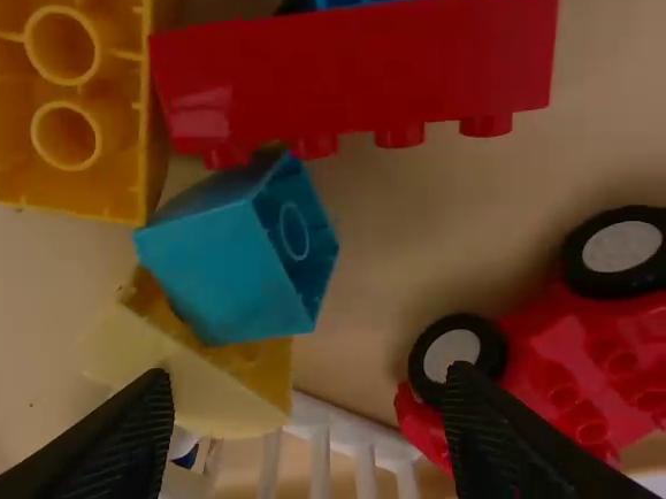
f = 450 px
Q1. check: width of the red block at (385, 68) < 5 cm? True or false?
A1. True

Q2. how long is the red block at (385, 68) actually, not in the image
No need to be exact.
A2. Around 7 cm

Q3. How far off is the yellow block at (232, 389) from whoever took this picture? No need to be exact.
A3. Around 10 cm

